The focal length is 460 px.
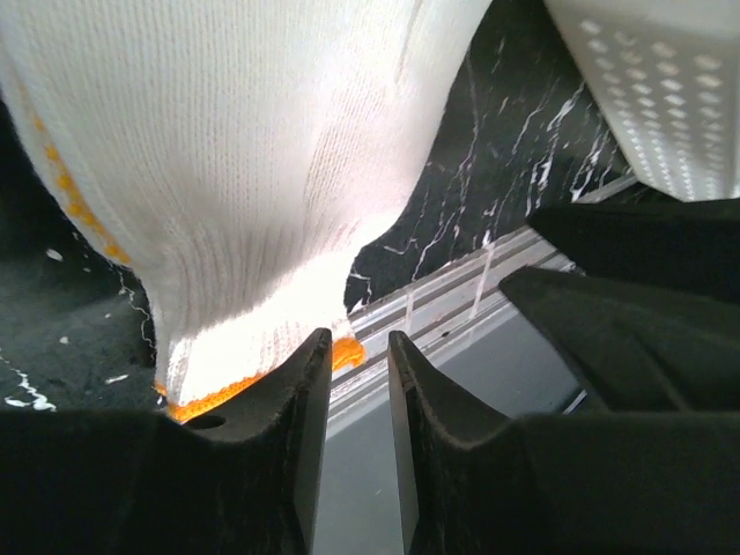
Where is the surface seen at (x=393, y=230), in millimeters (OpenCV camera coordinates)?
(15, -24, 213)

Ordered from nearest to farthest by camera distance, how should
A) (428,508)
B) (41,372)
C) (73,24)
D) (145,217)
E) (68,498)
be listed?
(68,498)
(428,508)
(73,24)
(145,217)
(41,372)

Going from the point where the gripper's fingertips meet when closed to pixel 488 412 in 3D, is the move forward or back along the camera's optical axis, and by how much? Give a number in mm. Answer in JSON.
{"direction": "back", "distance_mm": 69}

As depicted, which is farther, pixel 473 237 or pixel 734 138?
pixel 473 237

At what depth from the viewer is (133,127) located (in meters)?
0.105

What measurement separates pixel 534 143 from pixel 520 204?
42mm

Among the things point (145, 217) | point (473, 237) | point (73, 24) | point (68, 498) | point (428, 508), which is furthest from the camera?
point (473, 237)

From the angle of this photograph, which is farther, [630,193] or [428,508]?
[630,193]

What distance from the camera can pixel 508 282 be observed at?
0.146 meters

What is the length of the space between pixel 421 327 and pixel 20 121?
0.229m

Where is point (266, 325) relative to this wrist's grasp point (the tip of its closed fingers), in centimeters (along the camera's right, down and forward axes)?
(-3.2, -0.3, 1.0)

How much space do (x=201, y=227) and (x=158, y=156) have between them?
0.074 ft

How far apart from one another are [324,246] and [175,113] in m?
0.069

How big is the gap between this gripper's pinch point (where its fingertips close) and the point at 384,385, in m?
0.152

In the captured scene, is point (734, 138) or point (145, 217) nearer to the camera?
point (145, 217)

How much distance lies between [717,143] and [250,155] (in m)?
0.225

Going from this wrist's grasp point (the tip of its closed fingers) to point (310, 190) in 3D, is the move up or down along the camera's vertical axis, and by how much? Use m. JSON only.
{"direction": "up", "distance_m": 0.048}

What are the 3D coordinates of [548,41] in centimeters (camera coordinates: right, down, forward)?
(8.8, -11.3, 21.0)

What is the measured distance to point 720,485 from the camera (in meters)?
0.031

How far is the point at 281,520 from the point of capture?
0.223ft

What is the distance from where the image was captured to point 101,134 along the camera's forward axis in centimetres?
10.2

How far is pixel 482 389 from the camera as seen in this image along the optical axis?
434 mm

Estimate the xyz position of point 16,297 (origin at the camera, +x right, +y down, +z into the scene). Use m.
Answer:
(-0.093, 0.004, 0.121)

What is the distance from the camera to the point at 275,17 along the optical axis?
10.9cm

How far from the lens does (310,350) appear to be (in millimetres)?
119

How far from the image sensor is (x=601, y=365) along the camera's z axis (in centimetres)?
14.5
